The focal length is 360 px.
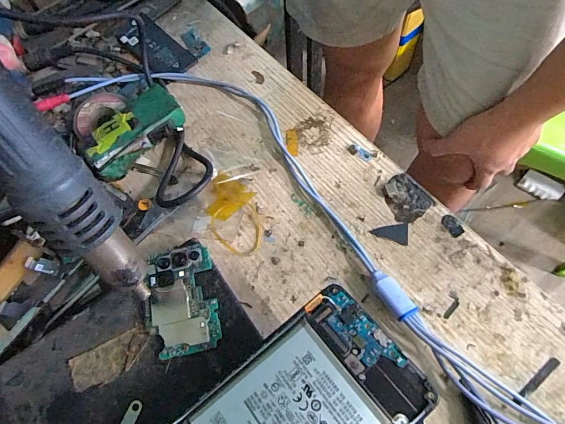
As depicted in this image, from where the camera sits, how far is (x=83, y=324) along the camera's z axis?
0.729 feet

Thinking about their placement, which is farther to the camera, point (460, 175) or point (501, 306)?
point (460, 175)

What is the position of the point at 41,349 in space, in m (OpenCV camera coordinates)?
(-0.151, 0.086, 0.216)

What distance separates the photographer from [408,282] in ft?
0.808

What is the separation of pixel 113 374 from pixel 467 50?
1.620 ft

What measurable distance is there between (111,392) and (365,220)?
0.198m

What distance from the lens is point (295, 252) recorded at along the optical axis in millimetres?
260

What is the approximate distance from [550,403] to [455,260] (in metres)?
0.089

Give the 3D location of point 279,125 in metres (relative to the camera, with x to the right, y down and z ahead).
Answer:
(-0.004, -0.073, 0.308)

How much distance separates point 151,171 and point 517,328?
0.914ft

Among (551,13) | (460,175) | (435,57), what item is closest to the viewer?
(551,13)

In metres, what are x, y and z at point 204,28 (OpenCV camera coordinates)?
(-0.081, -0.188, 0.365)

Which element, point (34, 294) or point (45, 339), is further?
point (34, 294)

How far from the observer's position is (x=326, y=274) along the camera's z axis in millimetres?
251

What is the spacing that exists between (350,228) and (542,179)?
1060 mm

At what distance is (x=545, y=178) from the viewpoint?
1076 millimetres

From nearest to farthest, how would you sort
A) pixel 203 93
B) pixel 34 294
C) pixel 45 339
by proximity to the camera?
pixel 45 339 → pixel 34 294 → pixel 203 93

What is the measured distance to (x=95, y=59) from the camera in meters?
0.346

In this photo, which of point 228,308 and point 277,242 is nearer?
point 228,308

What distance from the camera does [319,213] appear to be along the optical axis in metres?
0.272

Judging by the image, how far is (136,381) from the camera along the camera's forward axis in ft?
0.678

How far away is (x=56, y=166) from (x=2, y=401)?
0.163 meters

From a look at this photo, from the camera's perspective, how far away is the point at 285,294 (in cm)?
24.8
